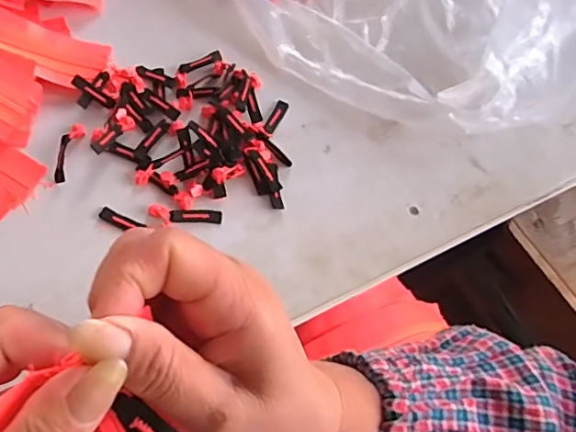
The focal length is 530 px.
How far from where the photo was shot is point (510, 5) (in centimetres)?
59.4

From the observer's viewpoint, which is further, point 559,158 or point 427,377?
point 559,158

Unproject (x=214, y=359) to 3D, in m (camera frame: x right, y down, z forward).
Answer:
(-0.028, 0.051, 0.192)

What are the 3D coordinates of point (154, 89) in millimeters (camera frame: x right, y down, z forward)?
(-136, -128, 510)

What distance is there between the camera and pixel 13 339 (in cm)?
16.9

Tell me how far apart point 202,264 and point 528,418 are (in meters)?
0.19

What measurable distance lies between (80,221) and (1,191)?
0.255ft

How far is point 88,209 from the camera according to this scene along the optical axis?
0.46m

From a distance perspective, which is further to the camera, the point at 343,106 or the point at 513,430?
the point at 343,106

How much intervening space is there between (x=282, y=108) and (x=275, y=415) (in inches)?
15.01

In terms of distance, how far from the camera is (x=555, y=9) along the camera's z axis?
0.60 metres

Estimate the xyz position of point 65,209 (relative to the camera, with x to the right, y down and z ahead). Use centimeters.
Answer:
(-20.3, -0.7, 45.6)

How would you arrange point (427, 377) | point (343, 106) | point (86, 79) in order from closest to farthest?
point (427, 377) → point (86, 79) → point (343, 106)

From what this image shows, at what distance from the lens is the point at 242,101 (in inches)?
20.35

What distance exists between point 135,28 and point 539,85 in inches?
16.61

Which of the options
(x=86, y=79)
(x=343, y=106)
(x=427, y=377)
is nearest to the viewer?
(x=427, y=377)

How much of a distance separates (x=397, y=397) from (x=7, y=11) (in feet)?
1.61

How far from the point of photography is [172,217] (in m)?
0.47

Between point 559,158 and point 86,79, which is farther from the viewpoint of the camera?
point 559,158

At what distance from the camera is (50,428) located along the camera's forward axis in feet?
0.53

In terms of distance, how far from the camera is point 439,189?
53.0 cm

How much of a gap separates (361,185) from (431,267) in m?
0.54

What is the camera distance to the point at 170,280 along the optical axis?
18.3cm
